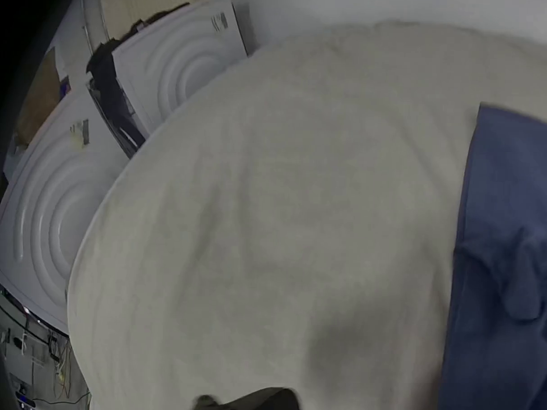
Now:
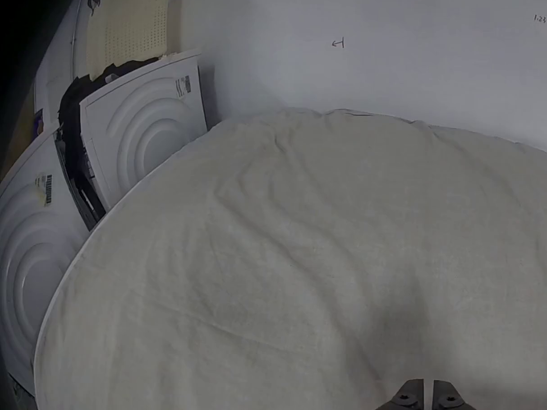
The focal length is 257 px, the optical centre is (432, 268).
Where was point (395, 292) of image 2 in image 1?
[466, 124]
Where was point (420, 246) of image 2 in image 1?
[487, 98]
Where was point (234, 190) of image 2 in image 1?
[290, 77]
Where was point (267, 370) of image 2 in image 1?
[326, 184]
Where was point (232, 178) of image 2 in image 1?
[286, 72]
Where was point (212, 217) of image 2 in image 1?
[269, 96]
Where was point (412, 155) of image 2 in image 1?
[468, 46]
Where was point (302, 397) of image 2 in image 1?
[365, 203]
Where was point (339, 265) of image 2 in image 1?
[407, 106]
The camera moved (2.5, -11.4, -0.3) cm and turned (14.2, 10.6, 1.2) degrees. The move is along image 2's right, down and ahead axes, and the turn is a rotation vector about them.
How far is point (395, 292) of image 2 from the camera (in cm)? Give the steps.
Match in image 1: (466, 124)
Lens distortion: too large to triangulate
Depth by eye ≈ 27.7 cm
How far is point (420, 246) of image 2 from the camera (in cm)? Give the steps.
Match in image 1: (487, 98)
Lens distortion: too large to triangulate
Depth by eye ≈ 33.3 cm
